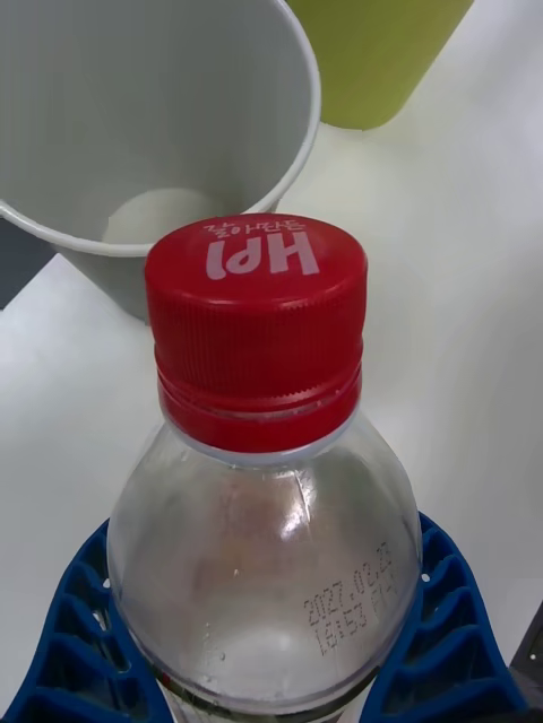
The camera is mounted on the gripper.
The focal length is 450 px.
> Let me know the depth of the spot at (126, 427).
0.424 m.
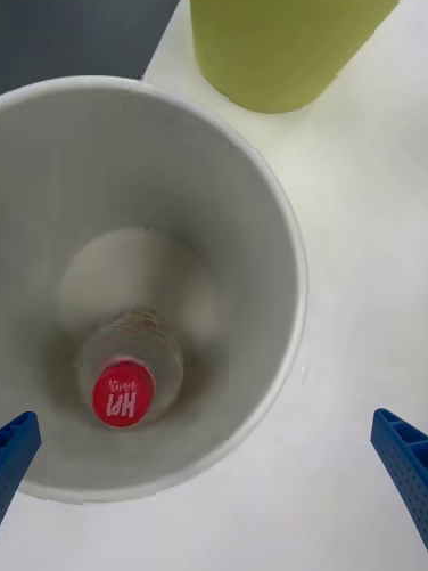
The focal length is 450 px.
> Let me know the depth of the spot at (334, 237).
0.463 m.
